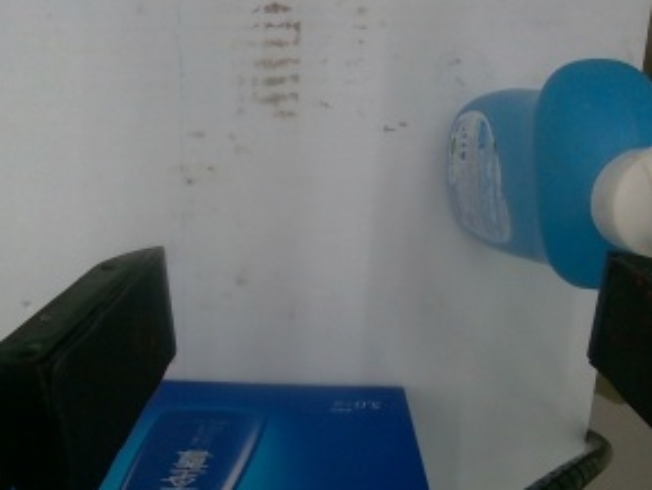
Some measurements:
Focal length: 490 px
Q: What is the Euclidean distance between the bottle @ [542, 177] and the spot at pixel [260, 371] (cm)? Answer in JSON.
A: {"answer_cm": 24.8}
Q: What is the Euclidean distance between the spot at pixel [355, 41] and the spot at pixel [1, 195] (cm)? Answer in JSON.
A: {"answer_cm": 26.1}
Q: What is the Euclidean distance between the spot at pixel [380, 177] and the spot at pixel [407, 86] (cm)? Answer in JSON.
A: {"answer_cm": 6.2}
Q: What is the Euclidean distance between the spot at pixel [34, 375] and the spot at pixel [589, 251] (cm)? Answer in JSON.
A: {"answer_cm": 16.5}
